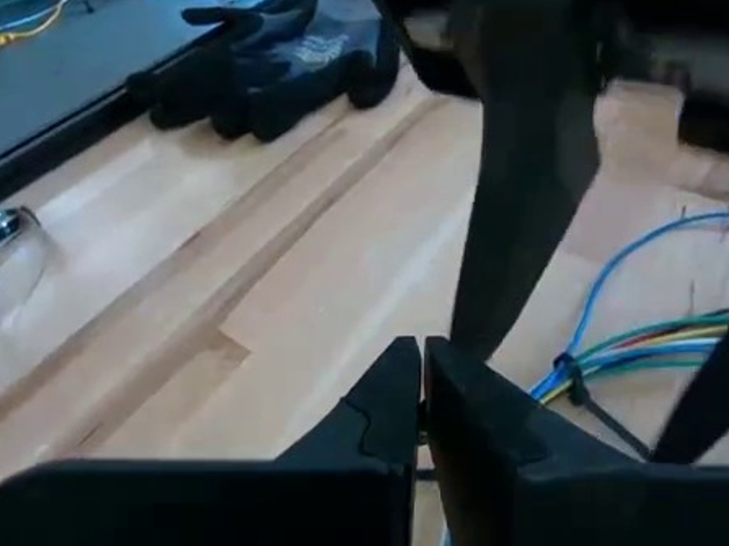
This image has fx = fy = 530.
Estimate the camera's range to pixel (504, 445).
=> 6.4 centimetres
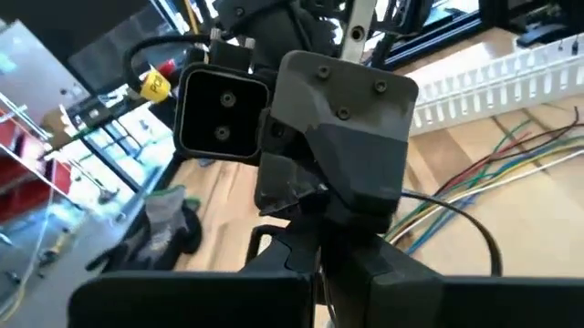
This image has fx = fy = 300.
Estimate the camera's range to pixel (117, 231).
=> 253.3 centimetres
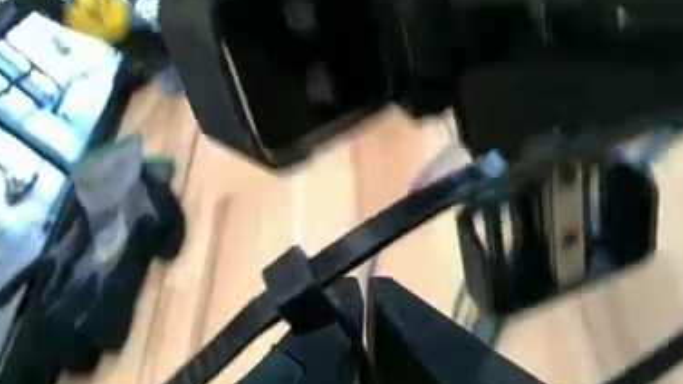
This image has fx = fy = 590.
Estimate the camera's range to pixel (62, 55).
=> 354.1 centimetres
